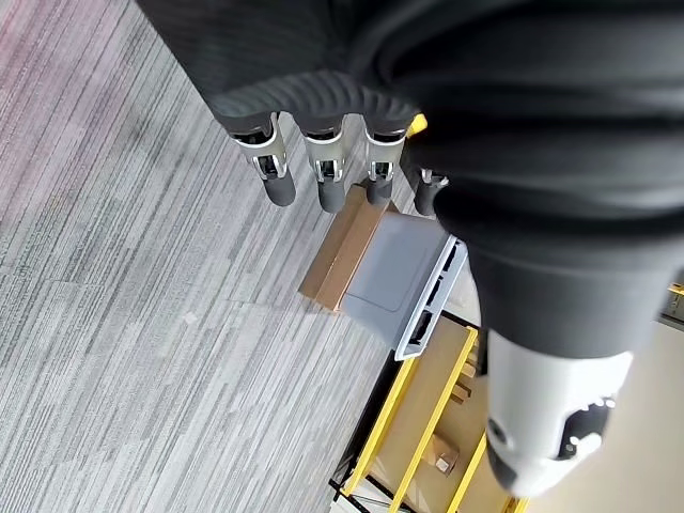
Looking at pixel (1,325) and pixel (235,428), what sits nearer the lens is pixel (1,325).
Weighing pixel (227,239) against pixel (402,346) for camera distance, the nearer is pixel (227,239).
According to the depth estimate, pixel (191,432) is 90.0 cm from the camera.
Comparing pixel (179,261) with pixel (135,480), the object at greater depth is pixel (135,480).
